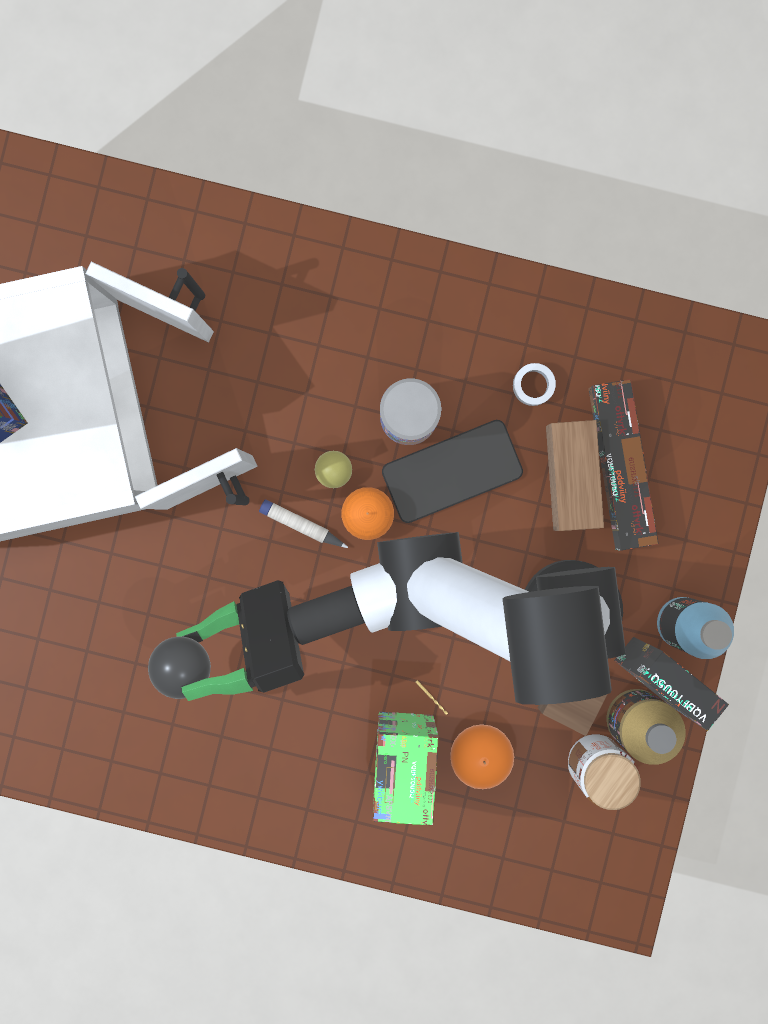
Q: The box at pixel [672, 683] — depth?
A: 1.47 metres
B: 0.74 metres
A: A
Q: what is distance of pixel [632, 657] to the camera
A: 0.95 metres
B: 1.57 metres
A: B
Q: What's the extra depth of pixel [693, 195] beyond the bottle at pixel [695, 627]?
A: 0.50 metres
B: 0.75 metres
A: B
